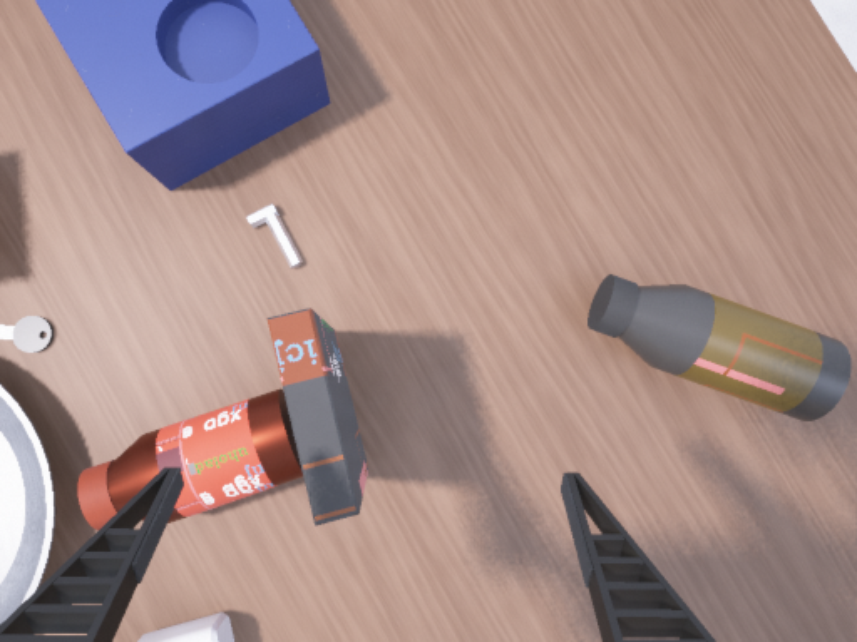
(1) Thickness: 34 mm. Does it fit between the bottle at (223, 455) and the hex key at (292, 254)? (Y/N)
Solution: Y.
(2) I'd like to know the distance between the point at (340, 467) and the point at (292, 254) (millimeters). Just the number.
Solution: 145
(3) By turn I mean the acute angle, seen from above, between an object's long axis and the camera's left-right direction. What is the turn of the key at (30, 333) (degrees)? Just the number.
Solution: 4
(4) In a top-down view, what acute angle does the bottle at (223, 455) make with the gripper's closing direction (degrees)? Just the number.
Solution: 20
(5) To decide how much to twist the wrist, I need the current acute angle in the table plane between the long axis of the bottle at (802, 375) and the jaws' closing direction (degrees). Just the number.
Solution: 18
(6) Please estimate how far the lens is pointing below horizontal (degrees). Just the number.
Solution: 83
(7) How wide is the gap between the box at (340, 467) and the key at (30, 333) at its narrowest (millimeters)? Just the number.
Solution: 129
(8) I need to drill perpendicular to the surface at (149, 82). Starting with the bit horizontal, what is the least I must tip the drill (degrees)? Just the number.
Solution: 90
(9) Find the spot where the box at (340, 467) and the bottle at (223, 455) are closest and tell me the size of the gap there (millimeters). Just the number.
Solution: 12
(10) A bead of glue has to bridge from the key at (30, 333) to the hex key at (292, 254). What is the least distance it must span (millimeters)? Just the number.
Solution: 114
